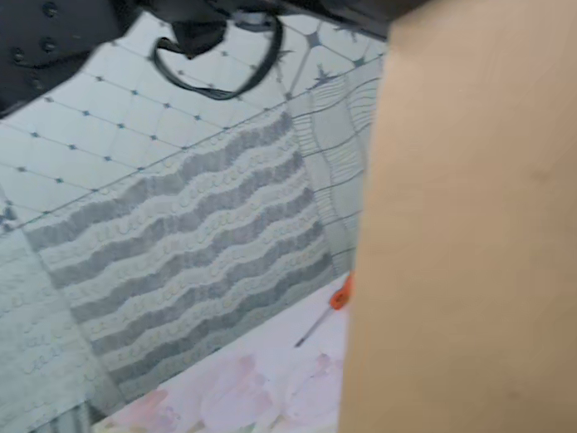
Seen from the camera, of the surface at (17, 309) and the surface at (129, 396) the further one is the surface at (129, 396).
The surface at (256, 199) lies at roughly 77.2 centimeters from the camera.
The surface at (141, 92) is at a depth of 65.8 centimeters.
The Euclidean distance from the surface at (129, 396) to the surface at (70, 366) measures 9.8 centimeters.
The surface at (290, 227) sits 81.3 centimeters from the camera.
